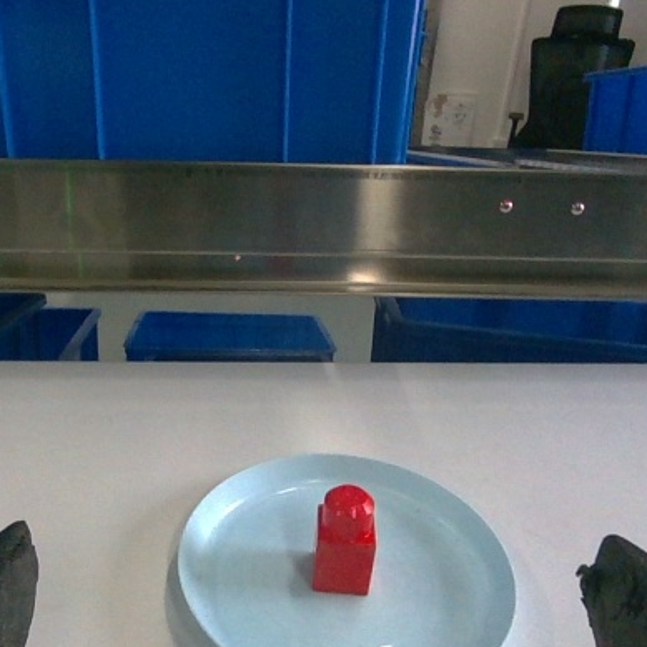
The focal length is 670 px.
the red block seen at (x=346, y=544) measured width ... 3.1 cm
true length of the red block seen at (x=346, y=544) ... 6.0 cm
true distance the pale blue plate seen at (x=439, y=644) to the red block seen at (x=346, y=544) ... 6.7 cm
